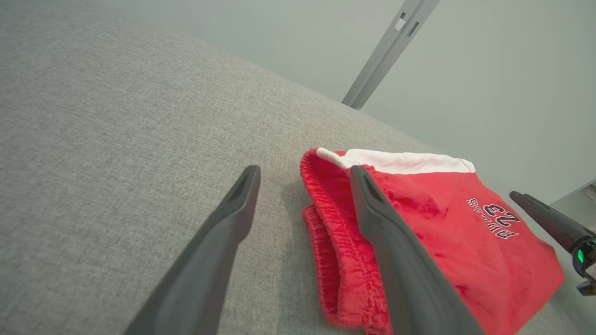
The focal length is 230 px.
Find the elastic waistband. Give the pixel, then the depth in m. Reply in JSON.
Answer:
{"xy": [326, 223], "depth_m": 0.129}

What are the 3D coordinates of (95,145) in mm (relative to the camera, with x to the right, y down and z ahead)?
(-123, -8, 132)

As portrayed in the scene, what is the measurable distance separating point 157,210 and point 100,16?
10.47 inches

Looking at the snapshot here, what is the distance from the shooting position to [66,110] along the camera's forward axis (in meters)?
0.140

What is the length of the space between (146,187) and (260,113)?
122mm

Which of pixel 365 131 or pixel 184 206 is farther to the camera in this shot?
pixel 365 131

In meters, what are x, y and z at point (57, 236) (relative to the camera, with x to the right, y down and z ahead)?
(-0.111, 0.036, 0.097)

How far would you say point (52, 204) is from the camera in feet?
0.340

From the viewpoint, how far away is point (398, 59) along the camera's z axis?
59.9 centimetres

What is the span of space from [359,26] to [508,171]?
774 millimetres

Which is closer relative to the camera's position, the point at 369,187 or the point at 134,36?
the point at 369,187

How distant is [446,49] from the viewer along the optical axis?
57.4 cm

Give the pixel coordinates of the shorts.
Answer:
(465, 242)

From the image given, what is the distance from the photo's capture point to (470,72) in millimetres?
603

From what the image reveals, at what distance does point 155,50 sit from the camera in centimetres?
22.9

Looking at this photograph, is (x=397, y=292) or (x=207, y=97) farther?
(x=207, y=97)

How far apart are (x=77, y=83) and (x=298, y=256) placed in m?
0.199

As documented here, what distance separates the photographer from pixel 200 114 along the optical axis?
18.7cm

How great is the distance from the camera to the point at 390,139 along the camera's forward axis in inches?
12.51
